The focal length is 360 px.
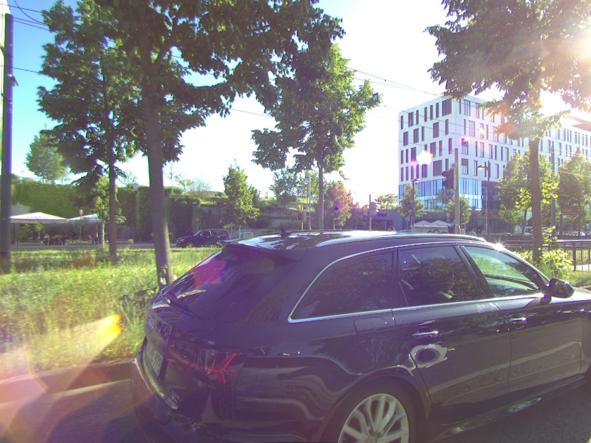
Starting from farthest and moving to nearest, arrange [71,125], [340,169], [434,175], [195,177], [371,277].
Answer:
[434,175] > [195,177] > [340,169] > [71,125] > [371,277]

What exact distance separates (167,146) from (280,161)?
678 cm

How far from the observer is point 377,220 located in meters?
72.9

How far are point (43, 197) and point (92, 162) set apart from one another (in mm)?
36836

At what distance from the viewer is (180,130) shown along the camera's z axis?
5.11 meters

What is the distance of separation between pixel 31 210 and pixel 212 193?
23.4 meters

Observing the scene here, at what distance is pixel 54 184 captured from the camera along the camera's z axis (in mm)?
44499

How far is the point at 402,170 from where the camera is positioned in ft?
245

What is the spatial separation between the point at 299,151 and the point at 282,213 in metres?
31.5

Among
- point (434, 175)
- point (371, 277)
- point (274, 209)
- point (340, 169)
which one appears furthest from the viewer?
point (434, 175)

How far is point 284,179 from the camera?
50.8 m

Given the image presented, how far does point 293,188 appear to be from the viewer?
60618 mm

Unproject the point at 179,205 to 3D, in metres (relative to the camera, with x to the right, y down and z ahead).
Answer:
(-14.75, -1.91, 46.56)

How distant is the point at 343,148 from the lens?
2142cm

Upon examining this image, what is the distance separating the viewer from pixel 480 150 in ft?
225

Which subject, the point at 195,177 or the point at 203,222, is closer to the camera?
the point at 203,222

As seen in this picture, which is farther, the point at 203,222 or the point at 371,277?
the point at 203,222

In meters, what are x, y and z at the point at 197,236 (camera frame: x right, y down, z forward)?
(-0.63, 0.09, 2.34)

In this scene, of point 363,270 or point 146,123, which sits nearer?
point 363,270

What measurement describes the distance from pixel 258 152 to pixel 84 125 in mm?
7953

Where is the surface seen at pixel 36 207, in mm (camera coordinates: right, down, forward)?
(-30836, -1641, 43670)

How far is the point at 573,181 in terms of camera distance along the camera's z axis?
3309 centimetres

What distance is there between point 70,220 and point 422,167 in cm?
5889
